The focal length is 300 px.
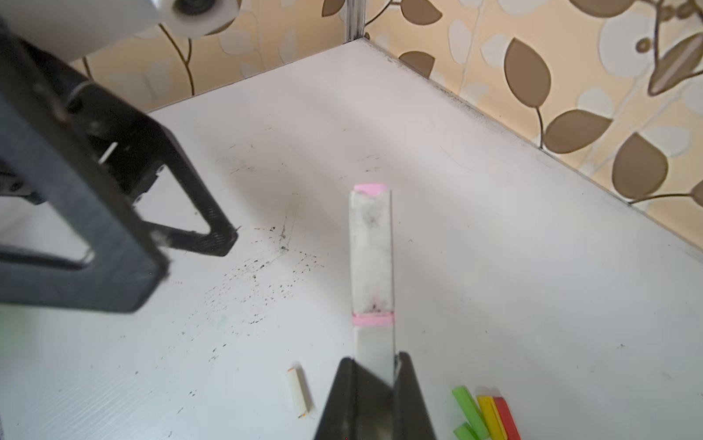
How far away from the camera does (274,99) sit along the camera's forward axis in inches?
21.30

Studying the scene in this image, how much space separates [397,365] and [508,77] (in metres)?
0.579

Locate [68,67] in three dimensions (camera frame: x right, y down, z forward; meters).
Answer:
(-0.113, -0.058, 0.124)

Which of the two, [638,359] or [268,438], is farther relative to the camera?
[638,359]

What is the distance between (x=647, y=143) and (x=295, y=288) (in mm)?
537

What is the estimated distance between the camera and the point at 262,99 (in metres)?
0.539

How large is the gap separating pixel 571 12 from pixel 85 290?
58.9 cm

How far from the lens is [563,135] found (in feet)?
1.592

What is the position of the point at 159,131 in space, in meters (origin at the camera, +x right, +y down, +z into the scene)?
(-0.108, -0.048, 0.174)

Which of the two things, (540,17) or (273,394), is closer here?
(273,394)

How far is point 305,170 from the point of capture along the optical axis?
446mm

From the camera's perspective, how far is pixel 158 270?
8.4 centimetres

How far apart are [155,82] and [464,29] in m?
0.579

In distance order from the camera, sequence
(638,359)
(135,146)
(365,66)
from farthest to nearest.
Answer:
1. (365,66)
2. (638,359)
3. (135,146)

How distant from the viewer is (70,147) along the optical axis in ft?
0.249

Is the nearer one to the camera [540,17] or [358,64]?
[540,17]

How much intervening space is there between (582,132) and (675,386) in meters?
0.348

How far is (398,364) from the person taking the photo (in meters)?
0.089

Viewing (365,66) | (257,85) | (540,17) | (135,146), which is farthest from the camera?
(365,66)

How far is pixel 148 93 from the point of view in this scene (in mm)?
555

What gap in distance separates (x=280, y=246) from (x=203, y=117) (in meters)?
0.279

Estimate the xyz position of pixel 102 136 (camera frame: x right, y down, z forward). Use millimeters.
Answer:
(-120, -38, 151)

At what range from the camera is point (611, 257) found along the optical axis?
380 mm
